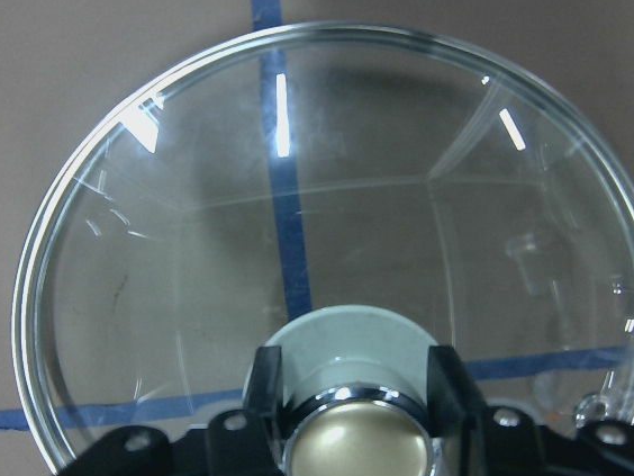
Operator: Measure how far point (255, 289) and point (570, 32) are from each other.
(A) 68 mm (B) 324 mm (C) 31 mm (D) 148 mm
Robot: D
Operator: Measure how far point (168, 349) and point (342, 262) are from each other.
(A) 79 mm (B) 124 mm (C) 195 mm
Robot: A
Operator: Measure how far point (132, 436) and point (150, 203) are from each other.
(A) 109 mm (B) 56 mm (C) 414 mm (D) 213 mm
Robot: A
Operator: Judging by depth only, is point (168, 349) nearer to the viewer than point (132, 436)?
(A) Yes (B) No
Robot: B
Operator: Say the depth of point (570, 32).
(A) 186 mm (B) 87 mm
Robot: A
